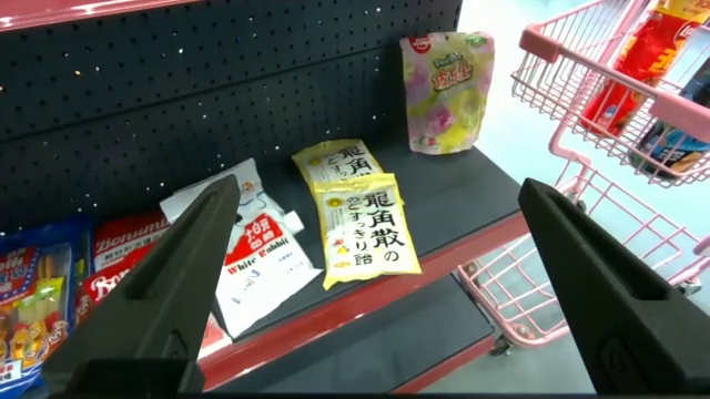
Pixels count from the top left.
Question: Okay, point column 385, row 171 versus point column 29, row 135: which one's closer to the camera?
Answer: point column 29, row 135

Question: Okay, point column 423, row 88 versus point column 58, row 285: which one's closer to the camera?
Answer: point column 58, row 285

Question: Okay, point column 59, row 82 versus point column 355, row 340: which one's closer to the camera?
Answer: point column 59, row 82

